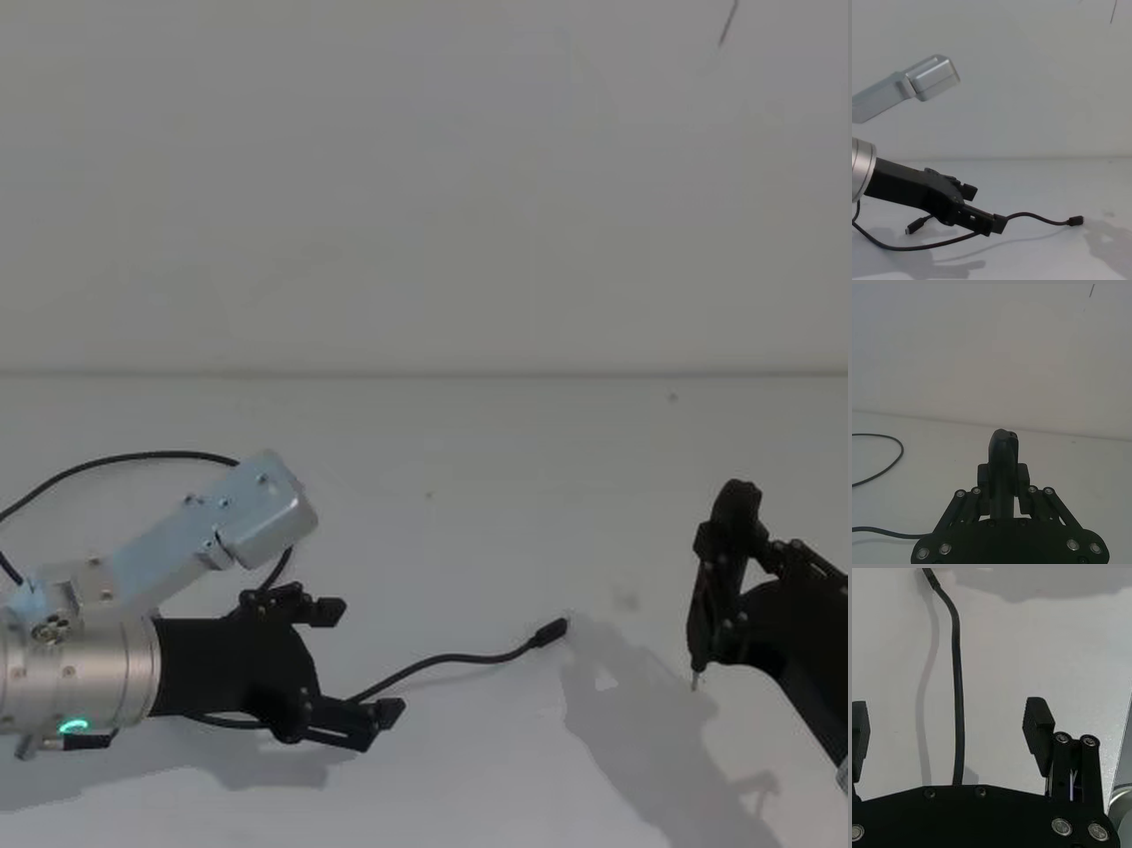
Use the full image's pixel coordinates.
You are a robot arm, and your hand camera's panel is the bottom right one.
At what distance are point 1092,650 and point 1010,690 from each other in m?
0.080

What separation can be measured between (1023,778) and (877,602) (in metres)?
0.199

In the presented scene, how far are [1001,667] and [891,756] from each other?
0.359 ft

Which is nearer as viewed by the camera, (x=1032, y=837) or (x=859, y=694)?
(x=1032, y=837)

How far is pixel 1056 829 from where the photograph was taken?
10.5 centimetres

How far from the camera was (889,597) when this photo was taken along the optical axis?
30.7 centimetres

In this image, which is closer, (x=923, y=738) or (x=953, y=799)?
(x=953, y=799)

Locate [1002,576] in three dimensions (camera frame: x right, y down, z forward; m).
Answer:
(0.010, -0.124, 0.330)

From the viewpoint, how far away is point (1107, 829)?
108 mm

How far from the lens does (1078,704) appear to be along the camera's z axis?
27.1 cm

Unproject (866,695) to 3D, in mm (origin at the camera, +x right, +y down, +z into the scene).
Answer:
(-96, -9, 257)

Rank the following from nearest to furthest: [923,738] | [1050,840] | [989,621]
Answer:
[1050,840] → [923,738] → [989,621]

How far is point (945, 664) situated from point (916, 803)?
0.181m

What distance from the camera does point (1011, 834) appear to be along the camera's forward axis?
10.2 cm

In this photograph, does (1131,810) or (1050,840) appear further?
(1131,810)

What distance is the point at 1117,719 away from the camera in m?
0.270

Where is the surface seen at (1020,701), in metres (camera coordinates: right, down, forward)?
(0.020, -0.005, 0.266)

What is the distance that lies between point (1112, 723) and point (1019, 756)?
0.244 ft

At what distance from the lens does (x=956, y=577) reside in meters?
0.325

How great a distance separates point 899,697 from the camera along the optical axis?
0.848ft

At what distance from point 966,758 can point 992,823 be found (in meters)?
0.133

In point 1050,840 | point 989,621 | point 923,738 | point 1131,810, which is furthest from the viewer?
point 1131,810

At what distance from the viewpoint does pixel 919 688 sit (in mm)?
263
